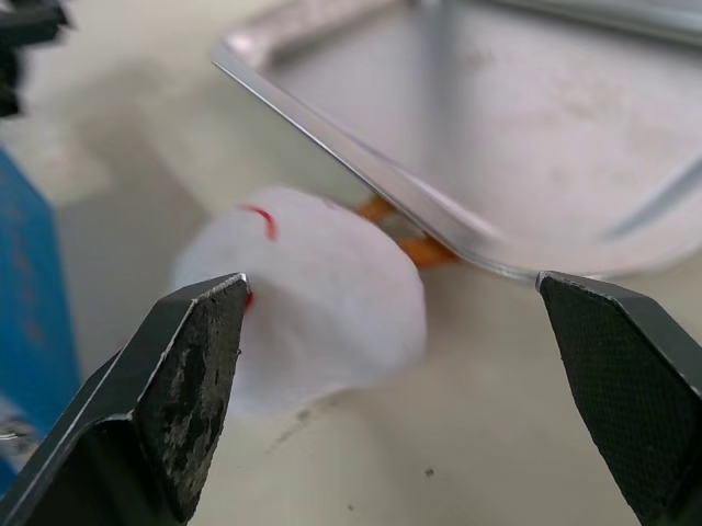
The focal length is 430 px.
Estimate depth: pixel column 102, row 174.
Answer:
249 millimeters.
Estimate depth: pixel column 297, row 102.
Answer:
215 millimeters.
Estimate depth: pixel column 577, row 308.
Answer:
85 millimeters.
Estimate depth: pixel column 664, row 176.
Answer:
152 millimeters.
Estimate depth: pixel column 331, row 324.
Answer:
100 millimeters.
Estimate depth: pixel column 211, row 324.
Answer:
78 millimeters.
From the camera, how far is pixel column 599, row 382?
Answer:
76 millimeters.
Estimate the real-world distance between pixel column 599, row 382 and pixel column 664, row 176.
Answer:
113 millimeters.
